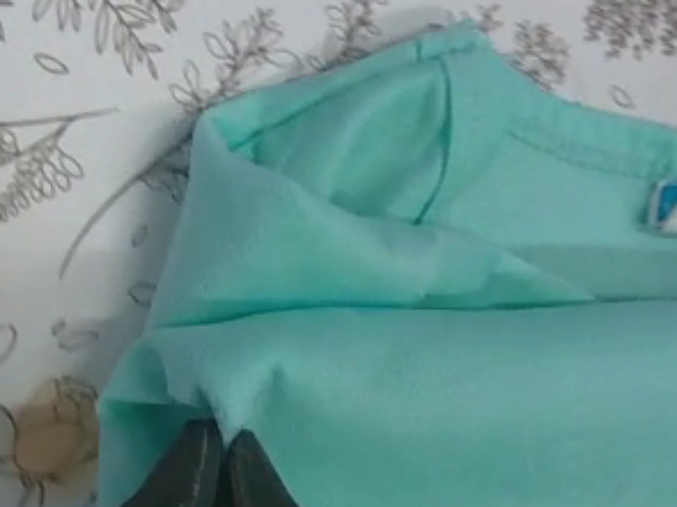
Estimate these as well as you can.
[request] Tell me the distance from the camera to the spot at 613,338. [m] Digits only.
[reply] 0.209
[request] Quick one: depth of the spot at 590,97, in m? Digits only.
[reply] 0.228
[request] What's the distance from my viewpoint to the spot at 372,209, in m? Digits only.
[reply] 0.191
